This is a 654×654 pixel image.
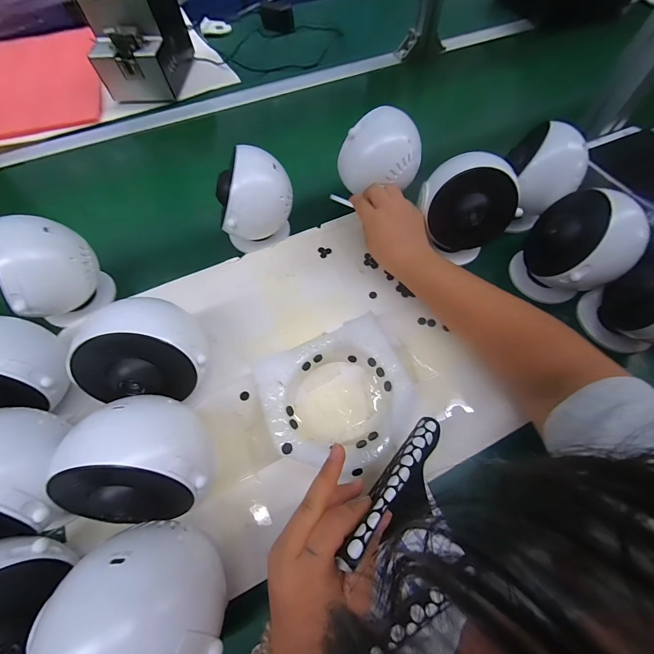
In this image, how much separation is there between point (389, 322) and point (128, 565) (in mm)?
315

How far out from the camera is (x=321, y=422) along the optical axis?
0.33 metres

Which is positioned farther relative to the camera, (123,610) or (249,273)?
(249,273)

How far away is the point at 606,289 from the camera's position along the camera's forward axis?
359 mm

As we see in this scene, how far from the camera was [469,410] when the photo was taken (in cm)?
33.3

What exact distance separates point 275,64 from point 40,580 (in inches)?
35.40

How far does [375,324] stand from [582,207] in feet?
0.82

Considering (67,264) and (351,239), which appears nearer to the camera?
(67,264)

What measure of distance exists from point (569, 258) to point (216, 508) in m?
0.43

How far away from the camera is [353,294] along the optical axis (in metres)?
0.40

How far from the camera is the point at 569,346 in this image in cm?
27.9

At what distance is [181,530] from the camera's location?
8.99 inches

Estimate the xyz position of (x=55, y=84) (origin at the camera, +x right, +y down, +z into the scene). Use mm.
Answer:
(-594, -533, 682)

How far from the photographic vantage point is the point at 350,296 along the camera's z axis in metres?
0.40

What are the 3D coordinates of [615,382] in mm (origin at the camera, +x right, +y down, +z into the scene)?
(219, 42, 230)

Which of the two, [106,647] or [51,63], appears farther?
[51,63]

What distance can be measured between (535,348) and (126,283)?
1307 mm

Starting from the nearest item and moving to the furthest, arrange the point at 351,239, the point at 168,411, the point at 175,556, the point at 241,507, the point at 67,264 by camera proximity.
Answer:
the point at 175,556 < the point at 168,411 < the point at 241,507 < the point at 67,264 < the point at 351,239

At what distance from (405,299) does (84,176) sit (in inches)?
43.99

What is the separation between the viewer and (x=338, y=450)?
0.727 feet

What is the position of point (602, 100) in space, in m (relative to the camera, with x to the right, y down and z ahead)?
(0.389, -0.319, 0.424)

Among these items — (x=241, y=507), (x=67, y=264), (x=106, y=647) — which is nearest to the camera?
(x=106, y=647)

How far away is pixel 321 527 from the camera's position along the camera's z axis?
198mm
